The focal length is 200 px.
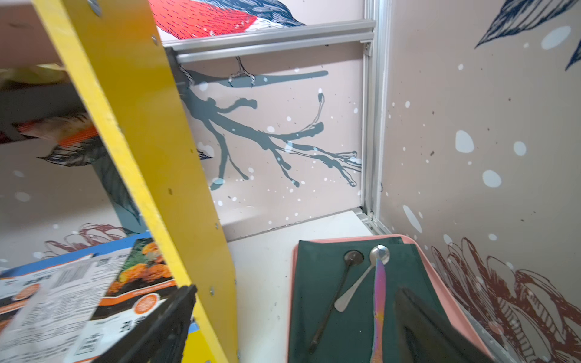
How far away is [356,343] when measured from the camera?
11.80 inches

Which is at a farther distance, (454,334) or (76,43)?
(76,43)

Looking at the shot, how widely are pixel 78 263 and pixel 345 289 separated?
1.408ft

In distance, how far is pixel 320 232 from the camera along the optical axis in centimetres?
52.7

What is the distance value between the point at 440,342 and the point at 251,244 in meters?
0.493

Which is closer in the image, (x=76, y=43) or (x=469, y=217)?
(x=76, y=43)

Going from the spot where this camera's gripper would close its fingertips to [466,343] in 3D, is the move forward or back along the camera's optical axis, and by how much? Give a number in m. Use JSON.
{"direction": "back", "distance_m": 0.036}

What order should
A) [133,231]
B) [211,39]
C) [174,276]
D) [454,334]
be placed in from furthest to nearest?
[133,231] > [211,39] > [174,276] > [454,334]

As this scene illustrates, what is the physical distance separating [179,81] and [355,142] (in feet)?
1.497

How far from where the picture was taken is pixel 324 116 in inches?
20.96

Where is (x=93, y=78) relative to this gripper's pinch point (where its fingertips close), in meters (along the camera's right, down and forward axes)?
(-0.117, -0.106, 0.024)

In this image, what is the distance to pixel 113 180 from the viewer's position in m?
0.479

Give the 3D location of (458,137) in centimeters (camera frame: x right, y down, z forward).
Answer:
(26.3, -6.1, 32.1)

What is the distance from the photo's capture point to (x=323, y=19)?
17.45 inches

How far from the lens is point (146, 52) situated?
20.9 cm

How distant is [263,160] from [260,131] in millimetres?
73

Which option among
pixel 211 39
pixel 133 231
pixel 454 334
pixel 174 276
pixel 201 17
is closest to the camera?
pixel 454 334

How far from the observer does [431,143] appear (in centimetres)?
37.3

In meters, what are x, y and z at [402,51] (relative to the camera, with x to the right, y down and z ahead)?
(0.214, -0.229, 0.394)

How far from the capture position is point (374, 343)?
295mm

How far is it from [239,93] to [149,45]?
25.4 centimetres

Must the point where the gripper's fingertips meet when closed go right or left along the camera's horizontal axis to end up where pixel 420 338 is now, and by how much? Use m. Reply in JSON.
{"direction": "right", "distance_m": 0.044}

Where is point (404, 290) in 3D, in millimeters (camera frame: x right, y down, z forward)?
(48, 44, 87)

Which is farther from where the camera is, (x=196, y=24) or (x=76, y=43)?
(x=196, y=24)

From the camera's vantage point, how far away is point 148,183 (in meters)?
0.156

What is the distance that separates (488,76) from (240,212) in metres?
0.548

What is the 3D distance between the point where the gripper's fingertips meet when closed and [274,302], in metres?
0.327
